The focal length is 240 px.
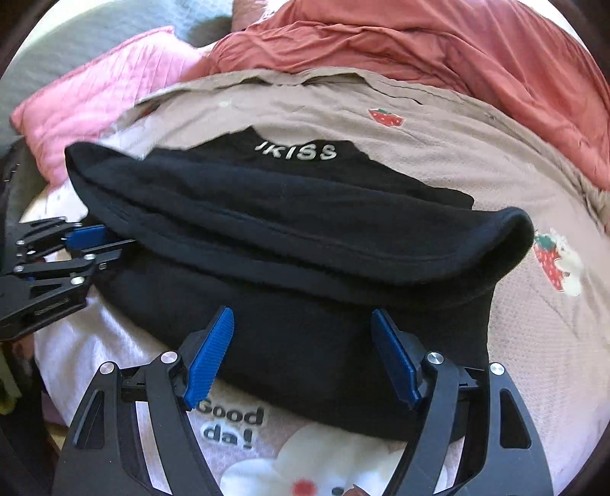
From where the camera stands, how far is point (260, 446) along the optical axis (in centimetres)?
9.6

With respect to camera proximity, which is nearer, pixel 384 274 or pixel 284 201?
pixel 384 274

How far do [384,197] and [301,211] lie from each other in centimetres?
5.1

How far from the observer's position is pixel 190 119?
0.35m

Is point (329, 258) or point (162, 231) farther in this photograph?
point (162, 231)

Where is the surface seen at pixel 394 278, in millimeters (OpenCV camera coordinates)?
(46, 14, 111)

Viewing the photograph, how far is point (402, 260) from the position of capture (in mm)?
114

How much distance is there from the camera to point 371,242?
0.409ft

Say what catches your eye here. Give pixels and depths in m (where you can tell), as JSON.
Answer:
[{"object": "pink quilted pillow", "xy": [95, 95]}, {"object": "beige strawberry-print bedcover", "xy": [438, 152], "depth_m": 0.238}]

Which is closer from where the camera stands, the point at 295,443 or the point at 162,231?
the point at 295,443

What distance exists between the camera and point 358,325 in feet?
0.38

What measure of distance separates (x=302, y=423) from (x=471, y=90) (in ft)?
1.99

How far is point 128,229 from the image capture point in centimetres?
15.1

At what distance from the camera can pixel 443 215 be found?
0.12 m

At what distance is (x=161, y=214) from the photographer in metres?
0.16

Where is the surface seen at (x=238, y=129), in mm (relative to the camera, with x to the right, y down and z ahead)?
(-92, -174, 295)

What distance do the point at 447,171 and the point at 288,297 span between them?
0.747 ft

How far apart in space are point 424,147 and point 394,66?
1.000 ft
